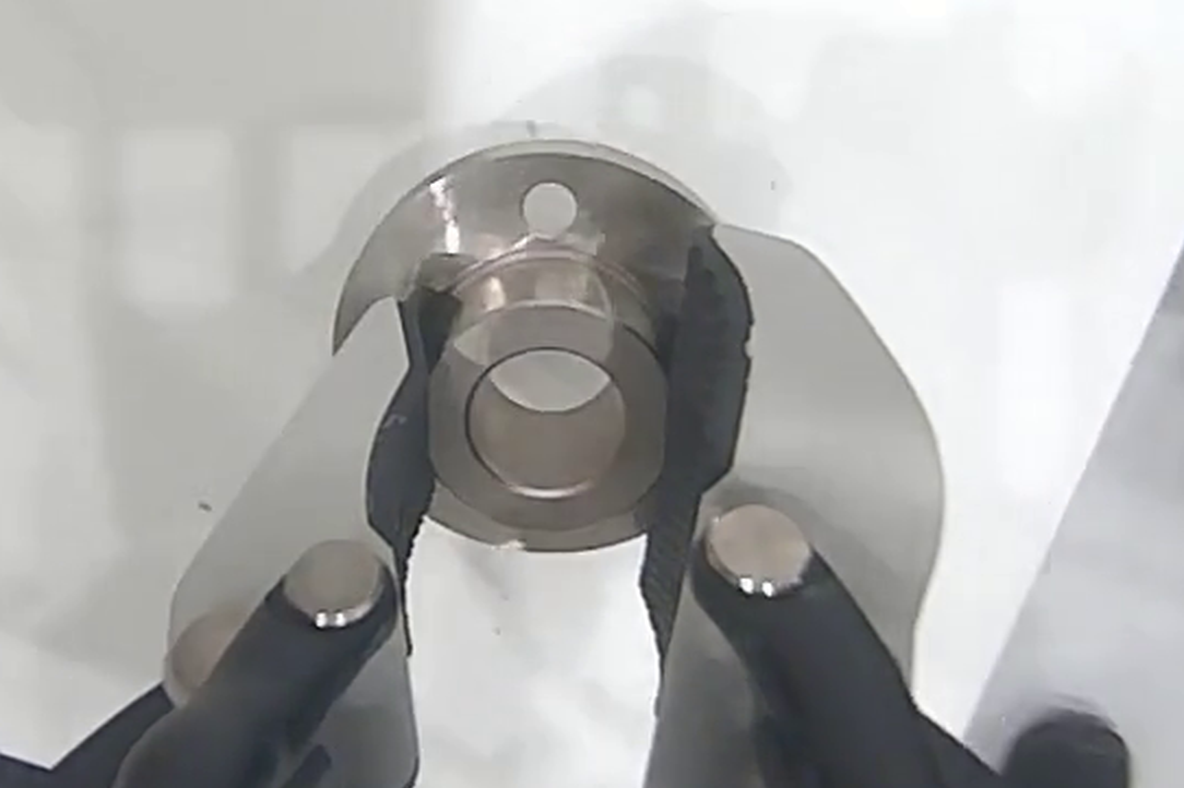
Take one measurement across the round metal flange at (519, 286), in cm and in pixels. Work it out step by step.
Real size ~ 5.0 cm
Endpoints: (470, 535), (548, 141)
Size in pixels = sqrt((548 - 470)**2 + (535 - 141)**2) = 402 px
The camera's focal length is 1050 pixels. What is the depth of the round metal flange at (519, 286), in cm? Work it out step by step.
Distance from the camera = focal length * real size / size in pixels = 1050 * 5.0 / 402 = 13.1 cm
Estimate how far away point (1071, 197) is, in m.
0.144
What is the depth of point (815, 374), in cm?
10.4
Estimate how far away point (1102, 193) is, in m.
0.143
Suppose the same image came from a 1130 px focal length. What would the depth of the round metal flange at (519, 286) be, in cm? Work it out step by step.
Distance from the camera = focal length * real size / size in pixels = 1130 * 5.0 / 402 = 14.1 cm
